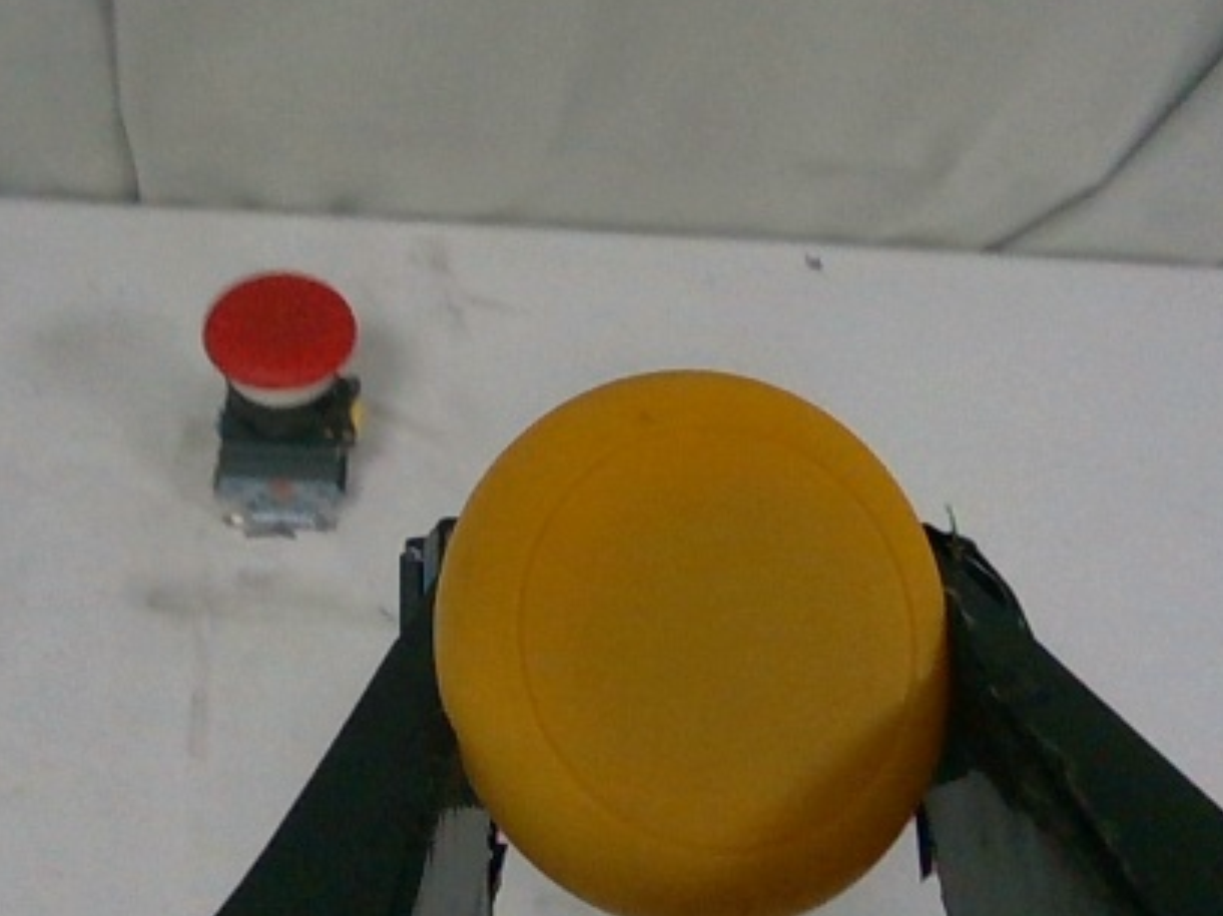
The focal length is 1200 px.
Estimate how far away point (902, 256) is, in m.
0.472
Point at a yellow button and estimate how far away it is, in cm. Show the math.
Location: (695, 602)
Endpoints: (437, 651), (945, 651)
Size in pixels = 945 - 437 = 508 px
Physical size ~ 3.5 cm
Depth = focal length * physical size / size in pixels = 1200 * 3.5 / 508 = 8.3 cm
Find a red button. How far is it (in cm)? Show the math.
Location: (280, 331)
Endpoints: (205, 331), (356, 331)
Size in pixels = 356 - 205 = 151 px
Physical size ~ 3.8 cm
Depth = focal length * physical size / size in pixels = 1200 * 3.8 / 151 = 30.2 cm
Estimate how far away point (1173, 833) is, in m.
0.067
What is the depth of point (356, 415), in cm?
33.5
